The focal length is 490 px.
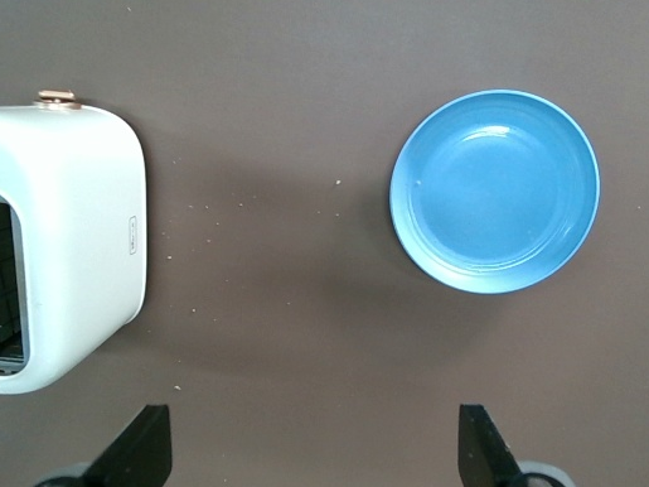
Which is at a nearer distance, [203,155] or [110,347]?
[203,155]

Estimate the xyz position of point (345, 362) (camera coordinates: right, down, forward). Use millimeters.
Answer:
(25, 133, 550)

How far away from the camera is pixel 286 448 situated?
58.8 centimetres

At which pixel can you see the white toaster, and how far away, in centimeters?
[47,244], 36.6 centimeters

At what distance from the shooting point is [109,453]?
123mm

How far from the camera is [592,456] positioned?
556 millimetres

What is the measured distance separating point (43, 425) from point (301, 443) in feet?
1.032

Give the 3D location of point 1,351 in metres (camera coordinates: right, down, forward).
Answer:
(-0.263, 0.088, 0.410)

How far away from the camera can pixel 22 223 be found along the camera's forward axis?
358 millimetres

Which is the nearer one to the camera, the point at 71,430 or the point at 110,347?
the point at 110,347

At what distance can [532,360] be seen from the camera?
1.738 feet

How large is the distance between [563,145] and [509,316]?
0.186m

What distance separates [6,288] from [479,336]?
1.468 feet

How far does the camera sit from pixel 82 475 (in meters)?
0.118

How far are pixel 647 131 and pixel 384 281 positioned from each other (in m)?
0.297

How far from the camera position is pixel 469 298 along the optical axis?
516mm

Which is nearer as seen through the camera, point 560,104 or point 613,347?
point 560,104

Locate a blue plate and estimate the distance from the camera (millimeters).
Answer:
(494, 189), 476 millimeters

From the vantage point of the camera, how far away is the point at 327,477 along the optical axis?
0.595 m
